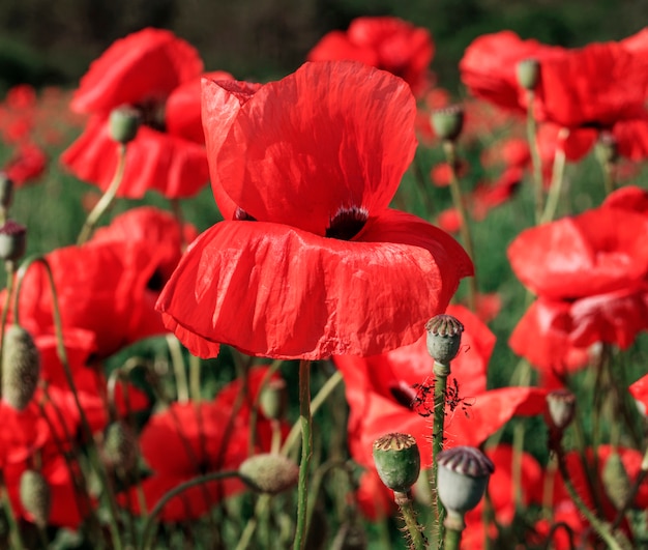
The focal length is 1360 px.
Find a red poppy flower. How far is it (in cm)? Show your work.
Location: (313, 224)
Endpoints: (285, 357), (347, 62)
Apparent size = sqrt((347 - 285)**2 + (357 - 62)**2) = 301 px
Real size ~ 7.7 cm
Depth = focal length * real size / apparent size = 1360 * 7.7 / 301 = 34.8 cm
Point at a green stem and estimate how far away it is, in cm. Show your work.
Location: (438, 436)
Endpoints: (440, 364), (440, 540)
Apparent size = 540 - 364 = 176 px
Real size ~ 4.2 cm
Depth = focal length * real size / apparent size = 1360 * 4.2 / 176 = 32.5 cm
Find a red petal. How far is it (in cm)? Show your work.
Location: (316, 286)
Endpoints: (160, 298), (471, 267)
Apparent size = sqrt((471 - 160)**2 + (298 - 267)**2) = 313 px
Real size ~ 7.8 cm
Depth = focal length * real size / apparent size = 1360 * 7.8 / 313 = 33.9 cm
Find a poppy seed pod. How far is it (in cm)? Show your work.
Location: (463, 478)
Endpoints: (455, 512), (469, 446)
Apparent size = sqrt((469 - 455)**2 + (512 - 446)**2) = 67 px
Real size ~ 1.4 cm
Depth = focal length * real size / apparent size = 1360 * 1.4 / 67 = 28.4 cm
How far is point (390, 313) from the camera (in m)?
0.336
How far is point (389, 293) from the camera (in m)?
0.339
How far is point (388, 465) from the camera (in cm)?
32.0
